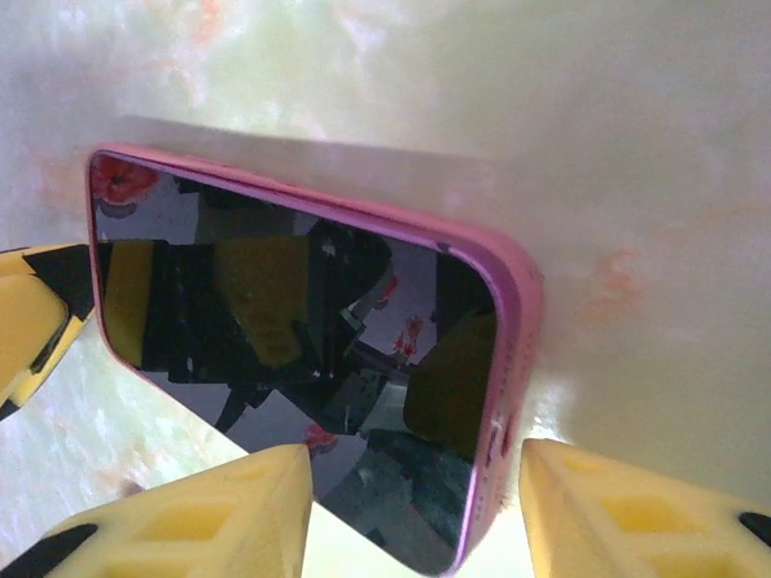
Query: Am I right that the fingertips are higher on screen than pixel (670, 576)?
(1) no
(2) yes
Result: 2
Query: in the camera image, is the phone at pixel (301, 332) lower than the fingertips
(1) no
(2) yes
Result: 1
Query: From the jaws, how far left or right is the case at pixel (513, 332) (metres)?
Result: 0.016 m right
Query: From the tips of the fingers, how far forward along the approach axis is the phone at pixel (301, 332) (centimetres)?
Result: 2.4 cm
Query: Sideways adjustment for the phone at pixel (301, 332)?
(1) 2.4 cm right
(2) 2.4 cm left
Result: 2
